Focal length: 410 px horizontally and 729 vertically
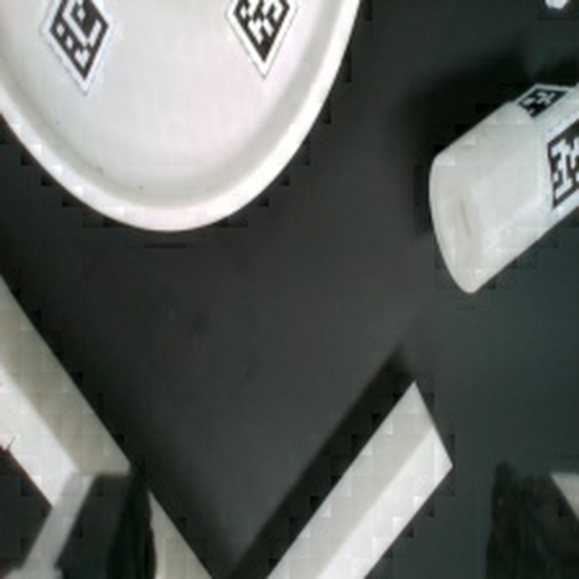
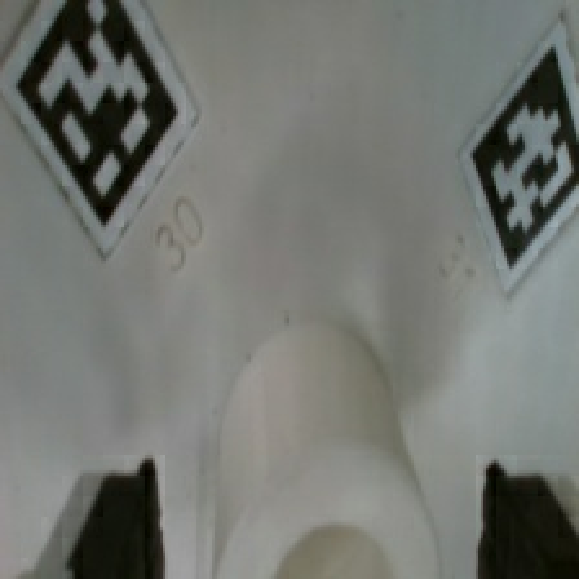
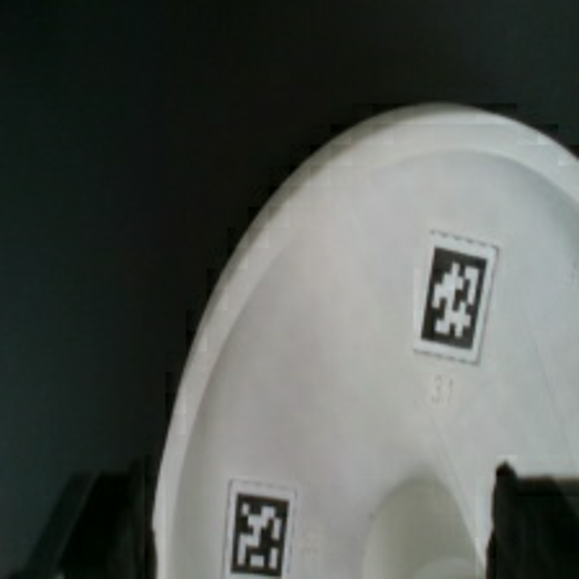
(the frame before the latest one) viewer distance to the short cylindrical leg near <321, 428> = 7.2 cm.
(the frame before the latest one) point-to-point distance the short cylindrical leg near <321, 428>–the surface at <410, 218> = 3.4 cm.
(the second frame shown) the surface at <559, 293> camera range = 9.7 cm.
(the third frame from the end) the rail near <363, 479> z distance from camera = 24.7 cm.
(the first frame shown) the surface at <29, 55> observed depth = 19.9 cm.
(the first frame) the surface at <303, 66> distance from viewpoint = 20.9 cm.
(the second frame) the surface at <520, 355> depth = 10.0 cm.
